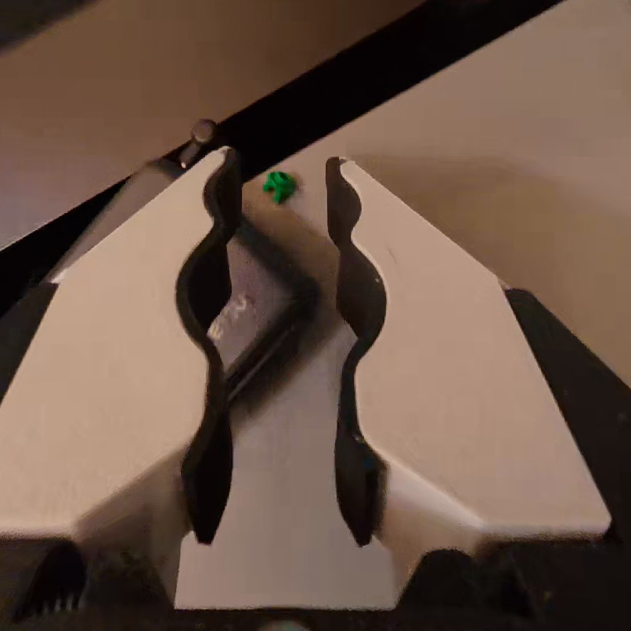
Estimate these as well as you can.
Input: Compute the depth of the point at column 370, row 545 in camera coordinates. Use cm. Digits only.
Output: 18.0
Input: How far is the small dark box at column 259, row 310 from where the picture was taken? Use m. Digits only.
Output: 0.159
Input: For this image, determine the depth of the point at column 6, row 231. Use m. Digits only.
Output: 0.191
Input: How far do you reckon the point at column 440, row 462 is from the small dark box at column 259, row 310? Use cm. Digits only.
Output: 9.2
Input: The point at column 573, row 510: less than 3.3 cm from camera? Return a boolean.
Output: false
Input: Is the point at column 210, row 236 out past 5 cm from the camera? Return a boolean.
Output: true
